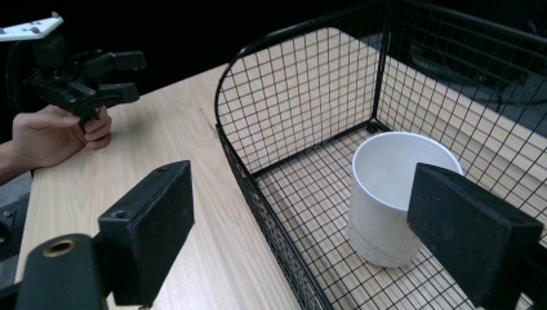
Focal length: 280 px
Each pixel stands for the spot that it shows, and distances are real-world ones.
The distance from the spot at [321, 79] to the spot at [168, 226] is 44.3 cm.
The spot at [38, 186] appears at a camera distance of 39.3 cm.
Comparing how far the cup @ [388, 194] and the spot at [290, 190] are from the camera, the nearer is the cup @ [388, 194].
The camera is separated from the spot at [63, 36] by 35.2 cm.
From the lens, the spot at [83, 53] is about 39.3 cm away.
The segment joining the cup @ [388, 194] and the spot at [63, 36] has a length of 42.7 cm.
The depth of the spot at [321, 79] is 47.9 cm.
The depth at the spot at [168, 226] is 7.6 cm.
